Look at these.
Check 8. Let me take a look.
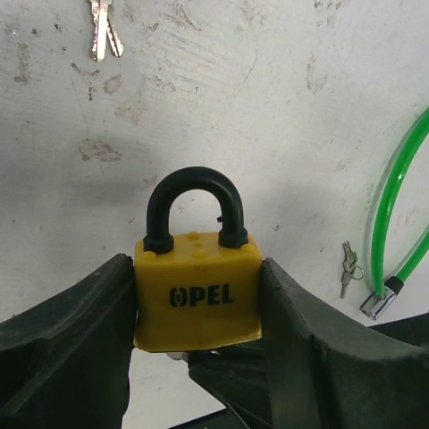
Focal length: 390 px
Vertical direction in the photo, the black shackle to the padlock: down.
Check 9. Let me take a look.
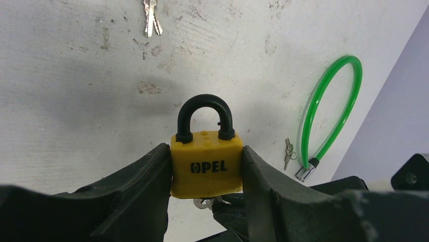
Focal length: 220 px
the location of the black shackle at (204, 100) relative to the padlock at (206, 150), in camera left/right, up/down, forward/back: 0.1 centimetres left, 2.9 centimetres up and 0.1 centimetres back
